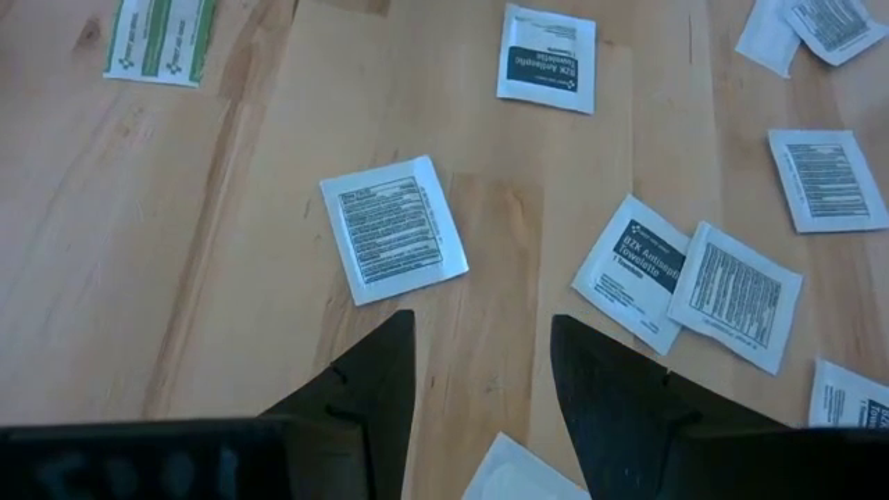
To keep the green strip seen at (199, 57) in view, which half of the photo should you cover, the left or right?
=> right
Suppose a toy car drives from the green strip straight to the photo's right side. Does it have to cross the middle of the photo?
=> yes
To measure how far the square white packet seen at (628, 275) is from the gripper, holding the tape's zero end at the gripper, which way would the tape run as seen from the camera, right or left?
=> right
If the square white packet seen at (628, 275) were pushed a little toward the left edge of the frame, would it get farther from the centre?
=> no
